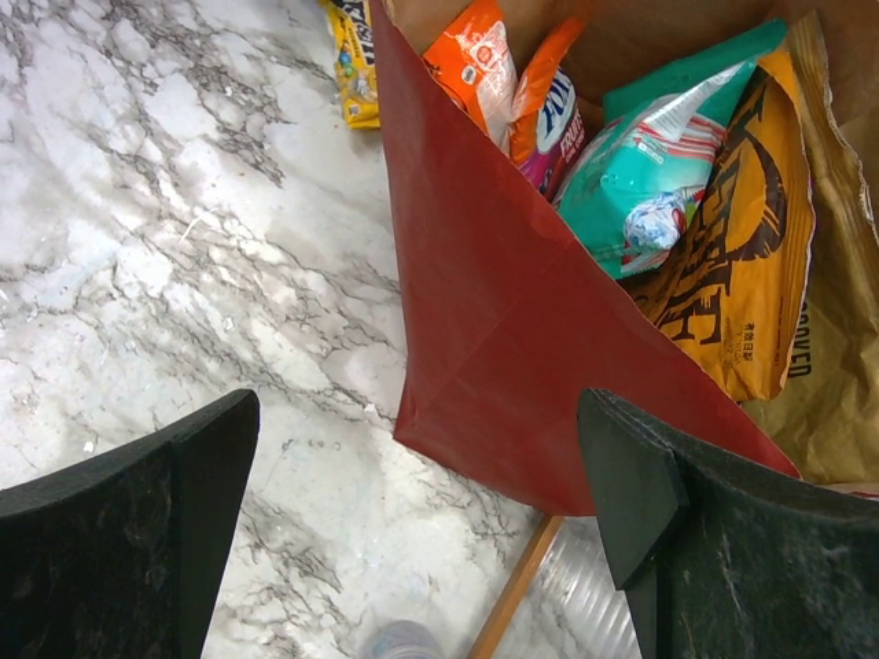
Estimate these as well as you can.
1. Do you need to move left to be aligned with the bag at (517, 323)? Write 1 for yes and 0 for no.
0
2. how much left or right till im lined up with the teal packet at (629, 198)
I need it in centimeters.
10.3 right
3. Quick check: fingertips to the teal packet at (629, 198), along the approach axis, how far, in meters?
0.141
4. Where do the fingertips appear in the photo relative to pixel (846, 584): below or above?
above
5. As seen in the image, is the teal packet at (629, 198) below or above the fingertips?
above
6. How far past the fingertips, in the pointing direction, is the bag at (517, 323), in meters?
0.068
